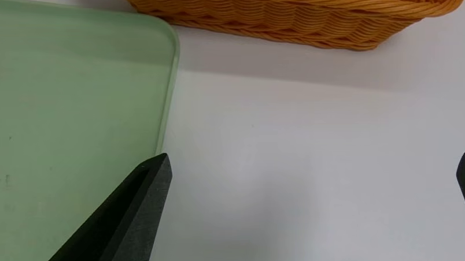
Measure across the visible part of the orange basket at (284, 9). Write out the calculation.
True span ≈ 25.5 cm
Edges: (137, 10), (452, 10)
Apparent span = 452 - 137 = 315 px
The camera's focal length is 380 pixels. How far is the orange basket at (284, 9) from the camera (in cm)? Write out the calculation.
Distance = focal length × true span / apparent span = 380 × 25.5 / 315 = 30.8 cm
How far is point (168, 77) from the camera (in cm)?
31.7
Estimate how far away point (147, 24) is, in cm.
32.9
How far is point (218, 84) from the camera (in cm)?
32.2
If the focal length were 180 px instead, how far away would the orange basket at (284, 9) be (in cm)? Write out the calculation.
Distance = focal length × true span / apparent span = 180 × 25.5 / 315 = 14.6 cm
